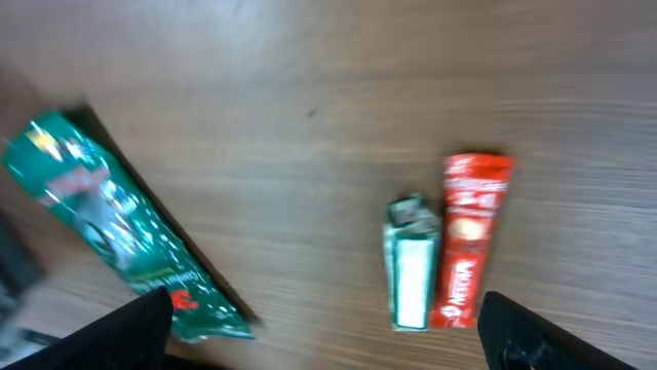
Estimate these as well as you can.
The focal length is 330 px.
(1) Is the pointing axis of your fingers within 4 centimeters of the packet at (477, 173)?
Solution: No
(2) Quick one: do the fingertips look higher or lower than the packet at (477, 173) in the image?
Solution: Lower
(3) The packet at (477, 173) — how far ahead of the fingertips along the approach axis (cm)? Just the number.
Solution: 10.2
